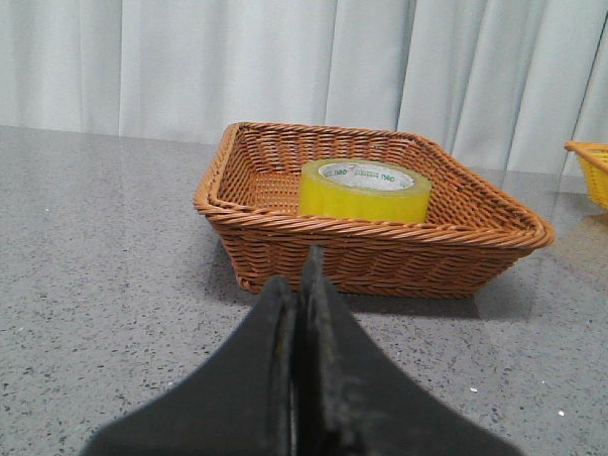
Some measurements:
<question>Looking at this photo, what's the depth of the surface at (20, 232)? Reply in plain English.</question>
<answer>The surface at (20, 232) has a depth from the camera of 40.7 centimeters.</answer>
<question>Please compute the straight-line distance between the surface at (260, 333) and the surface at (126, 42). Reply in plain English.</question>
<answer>The segment joining the surface at (260, 333) and the surface at (126, 42) has a length of 73.0 centimeters.</answer>
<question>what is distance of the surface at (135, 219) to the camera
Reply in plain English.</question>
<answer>The z-distance from the camera to the surface at (135, 219) is 45.4 centimeters.</answer>
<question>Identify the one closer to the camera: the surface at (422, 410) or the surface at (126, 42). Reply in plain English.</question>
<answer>The nearer to the camera, of the surface at (422, 410) and the surface at (126, 42), is the surface at (422, 410).</answer>
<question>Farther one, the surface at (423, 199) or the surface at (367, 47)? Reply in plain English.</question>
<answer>Seen from the camera, of the surface at (423, 199) and the surface at (367, 47) the further one is the surface at (367, 47).</answer>
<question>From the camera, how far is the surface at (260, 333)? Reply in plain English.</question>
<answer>The distance between the lens and the surface at (260, 333) is 9.2 centimeters.</answer>
